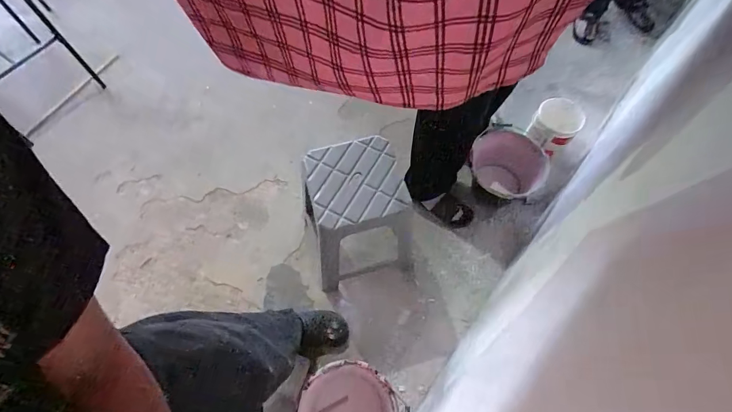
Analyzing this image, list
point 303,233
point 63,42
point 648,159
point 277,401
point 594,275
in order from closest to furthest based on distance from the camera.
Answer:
point 648,159
point 594,275
point 277,401
point 303,233
point 63,42

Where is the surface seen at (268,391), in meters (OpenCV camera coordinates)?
(-0.194, 0.368, 0.757)

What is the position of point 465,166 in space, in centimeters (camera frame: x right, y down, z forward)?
(39.3, -15.8, 151.0)

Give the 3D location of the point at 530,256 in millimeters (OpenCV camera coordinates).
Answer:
(548, 168, 1270)

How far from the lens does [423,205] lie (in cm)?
148.8

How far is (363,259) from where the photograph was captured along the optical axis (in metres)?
1.399

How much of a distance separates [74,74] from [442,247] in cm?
172.7

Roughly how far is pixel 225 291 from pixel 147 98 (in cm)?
98.5

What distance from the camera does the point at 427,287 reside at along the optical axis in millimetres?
1397

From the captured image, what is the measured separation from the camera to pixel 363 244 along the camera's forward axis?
1402mm

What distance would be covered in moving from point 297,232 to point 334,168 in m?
0.445

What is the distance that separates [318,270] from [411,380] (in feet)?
1.638

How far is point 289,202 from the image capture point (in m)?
1.503

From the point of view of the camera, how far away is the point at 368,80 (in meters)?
0.600

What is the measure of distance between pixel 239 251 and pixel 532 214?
1196mm

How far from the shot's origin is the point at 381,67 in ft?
1.835

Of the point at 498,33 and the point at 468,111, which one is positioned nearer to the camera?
the point at 498,33

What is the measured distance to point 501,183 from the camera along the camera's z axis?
5.208 ft

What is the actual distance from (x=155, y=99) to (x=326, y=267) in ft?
3.704

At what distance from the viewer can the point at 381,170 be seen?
1115 millimetres

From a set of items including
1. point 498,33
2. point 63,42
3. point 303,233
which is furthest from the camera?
point 63,42

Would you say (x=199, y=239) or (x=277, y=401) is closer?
(x=277, y=401)

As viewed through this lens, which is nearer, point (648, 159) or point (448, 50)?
point (448, 50)
